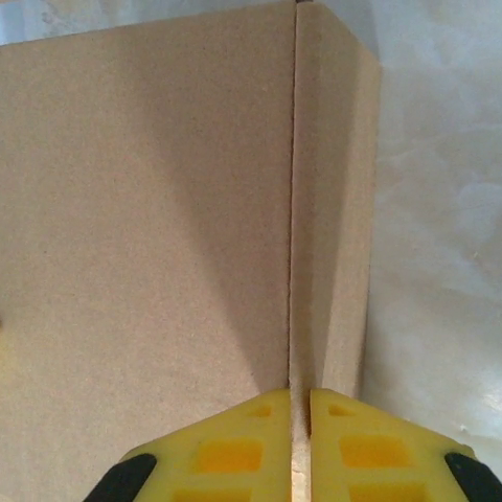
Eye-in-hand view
Measured at the fingertips, my distance to the cardboard located at [169, 177] is 0.06m.
